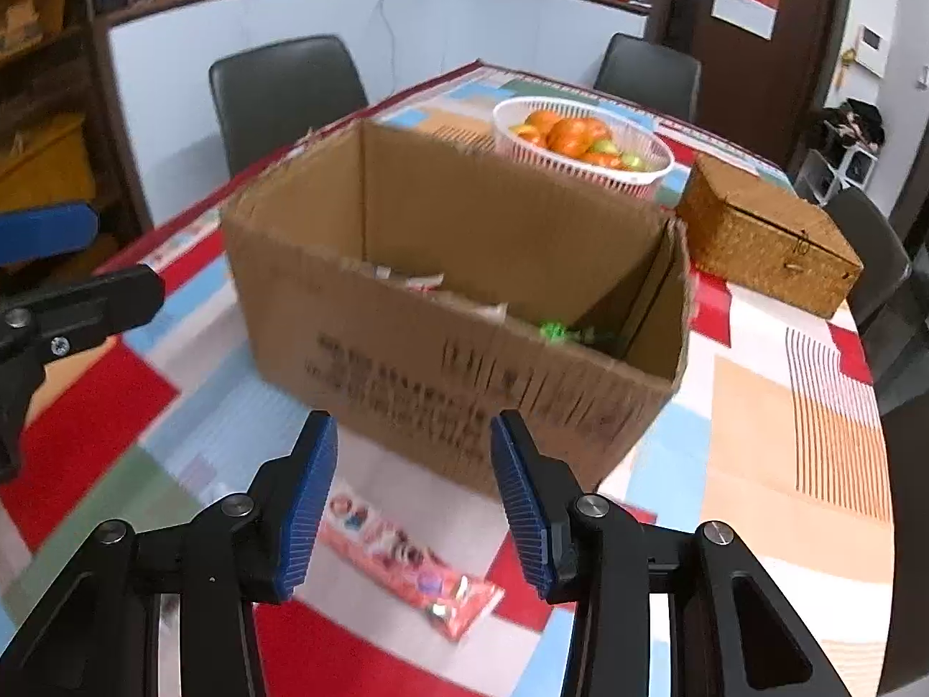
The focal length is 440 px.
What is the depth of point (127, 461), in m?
0.255
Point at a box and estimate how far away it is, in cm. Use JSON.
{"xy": [409, 370], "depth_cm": 20.5}
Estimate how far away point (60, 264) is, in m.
0.904
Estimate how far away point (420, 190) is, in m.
0.315
